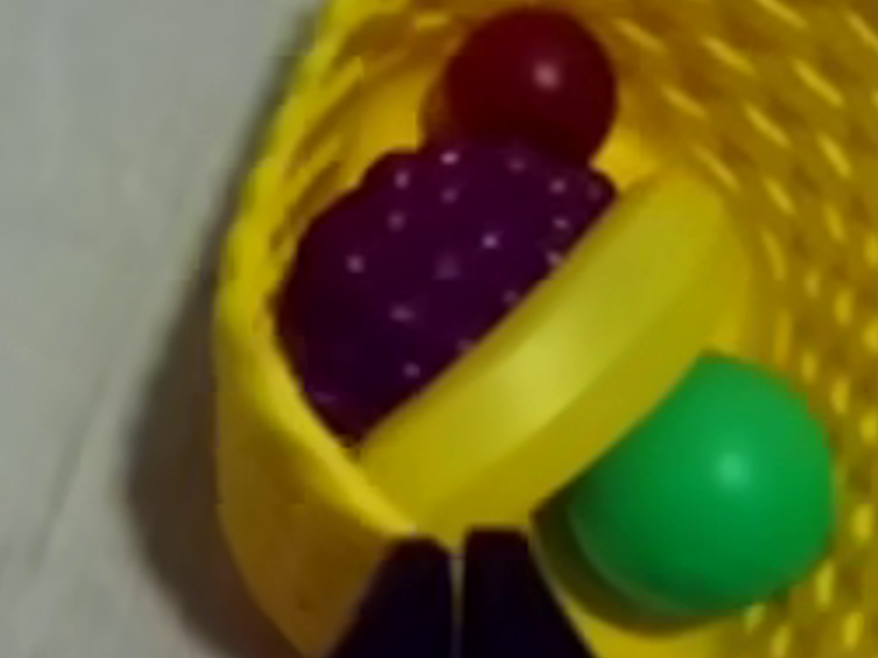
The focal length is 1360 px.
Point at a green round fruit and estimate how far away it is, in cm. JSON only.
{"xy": [704, 502], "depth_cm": 29.9}
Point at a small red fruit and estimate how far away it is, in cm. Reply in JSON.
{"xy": [533, 89], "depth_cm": 35.3}
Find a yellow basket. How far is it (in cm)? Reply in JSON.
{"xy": [820, 85], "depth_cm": 37.6}
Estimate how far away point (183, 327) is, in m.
0.321
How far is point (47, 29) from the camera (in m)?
0.345
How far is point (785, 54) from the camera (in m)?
0.376
